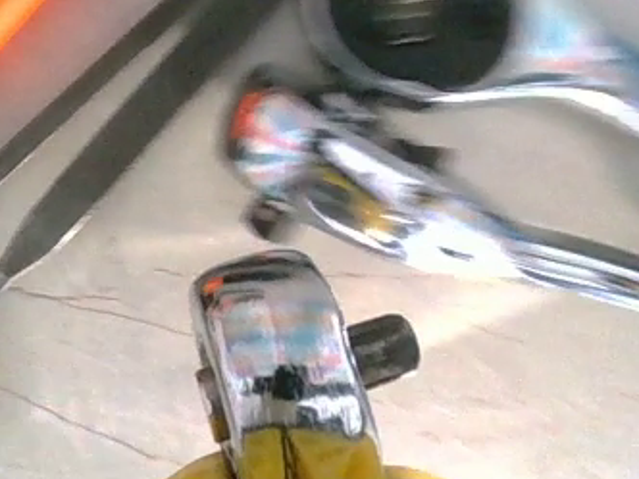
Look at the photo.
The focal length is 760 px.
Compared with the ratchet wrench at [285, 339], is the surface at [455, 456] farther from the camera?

yes

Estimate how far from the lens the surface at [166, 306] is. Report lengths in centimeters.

12.6 centimeters

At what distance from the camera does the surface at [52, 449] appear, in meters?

0.130 meters

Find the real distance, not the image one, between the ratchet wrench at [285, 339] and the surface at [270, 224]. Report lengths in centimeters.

4.4 centimeters

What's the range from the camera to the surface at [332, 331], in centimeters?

8.4 centimeters

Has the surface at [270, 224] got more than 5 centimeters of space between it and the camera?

yes

